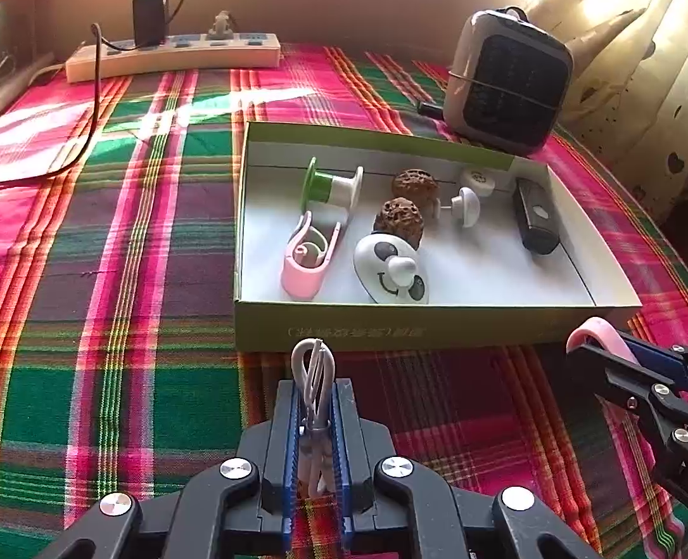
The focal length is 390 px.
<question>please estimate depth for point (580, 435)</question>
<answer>Roughly 17.0 cm.</answer>
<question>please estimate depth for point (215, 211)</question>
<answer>Roughly 22.1 cm.</answer>
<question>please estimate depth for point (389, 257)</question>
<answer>Roughly 18.5 cm.</answer>
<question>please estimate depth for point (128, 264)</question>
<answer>Roughly 18.3 cm.</answer>
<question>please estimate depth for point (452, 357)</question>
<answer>Roughly 18.7 cm.</answer>
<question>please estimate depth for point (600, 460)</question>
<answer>Roughly 16.2 cm.</answer>
